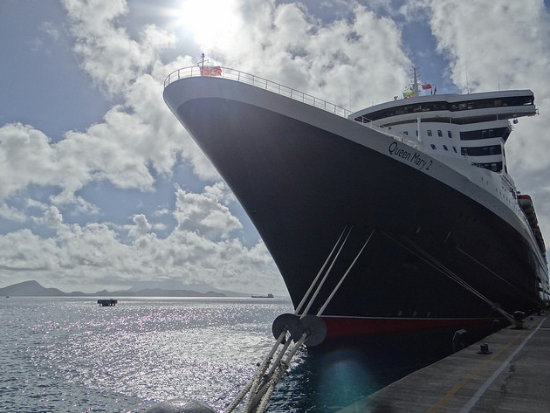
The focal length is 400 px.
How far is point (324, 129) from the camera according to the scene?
13.3 metres

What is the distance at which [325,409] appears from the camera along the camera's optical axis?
11419 millimetres

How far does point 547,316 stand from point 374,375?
1002 inches

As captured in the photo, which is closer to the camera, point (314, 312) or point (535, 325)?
point (314, 312)

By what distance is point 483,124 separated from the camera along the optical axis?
27.0 m

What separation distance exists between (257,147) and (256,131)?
0.62 metres

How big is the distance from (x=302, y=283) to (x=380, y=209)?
14.9ft

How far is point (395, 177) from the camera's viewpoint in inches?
577

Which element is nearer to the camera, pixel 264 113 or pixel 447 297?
pixel 264 113

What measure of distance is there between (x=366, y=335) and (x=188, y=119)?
1150 centimetres

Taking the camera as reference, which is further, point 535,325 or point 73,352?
point 73,352

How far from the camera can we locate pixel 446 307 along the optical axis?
19.3 meters

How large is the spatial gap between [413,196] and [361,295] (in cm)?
465

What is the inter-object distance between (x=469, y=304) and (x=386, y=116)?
12.5 metres

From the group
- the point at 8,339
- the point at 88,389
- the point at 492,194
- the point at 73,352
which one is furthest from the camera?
the point at 8,339

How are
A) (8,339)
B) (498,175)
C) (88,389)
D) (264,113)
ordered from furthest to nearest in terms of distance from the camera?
(8,339)
(498,175)
(88,389)
(264,113)

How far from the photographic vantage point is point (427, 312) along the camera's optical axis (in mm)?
18515

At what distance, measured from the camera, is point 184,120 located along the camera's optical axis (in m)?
14.2

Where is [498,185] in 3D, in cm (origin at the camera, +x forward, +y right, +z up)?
(2178, 1228, 115)

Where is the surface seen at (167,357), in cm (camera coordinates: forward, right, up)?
(2403, -652, -914)

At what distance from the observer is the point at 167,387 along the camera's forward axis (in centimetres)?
1599

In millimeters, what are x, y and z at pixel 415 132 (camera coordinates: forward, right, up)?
(23044, 8123, 4303)

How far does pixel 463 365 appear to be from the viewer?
1034cm
